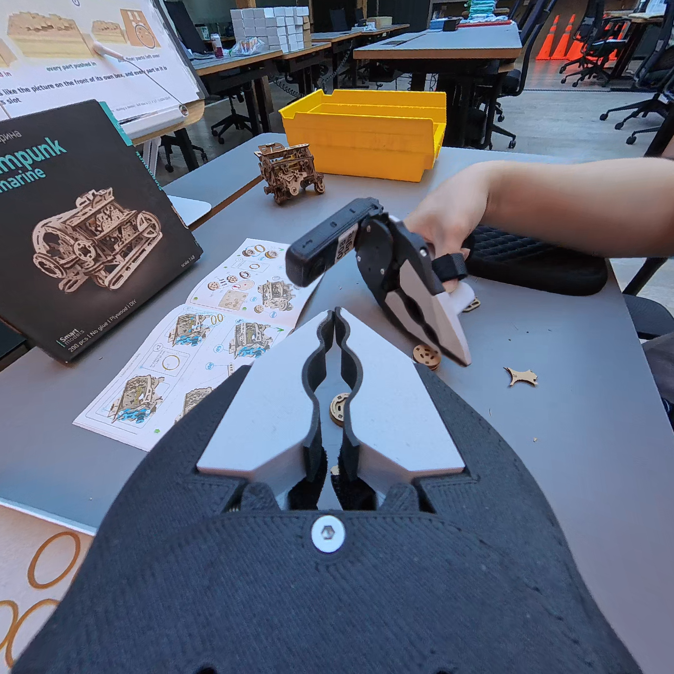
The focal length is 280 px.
### Length of the straight line joining the partly built wooden model at (290,171) and the open instruction booklet at (204,339)? Tell me briefly.
I get 33.7 cm.

### How much distance separates the camera from the star-shaped wood offcut at (521,376)? Tell me briefly.
25.5 cm from the camera.

### How far is the grey table at (547,419) from the surface at (89,587)? Tell me briefly.
28.3 cm

### farther from camera: the partly built wooden model at (290,171) or the surface at (651,265)? Tell me briefly.
The surface at (651,265) sits farther back.

### I need the actual distance from the star-shaped wood offcut at (521,376) to the yellow bin at (364,134), not the on-screen one. Tell me briefly.
48.2 cm

### Which of the open instruction booklet at (204,339) and the surface at (17,527) is at the greater distance from the camera? Tell me briefly.
The open instruction booklet at (204,339) is the more distant one.

### What is the depth value of the yellow bin at (364,134)? Tell me briefly.
About 50.4 cm from the camera.

### I'd like the distance from the camera to the surface at (89,587). Tell me briefly.
Maybe 4.7 cm.

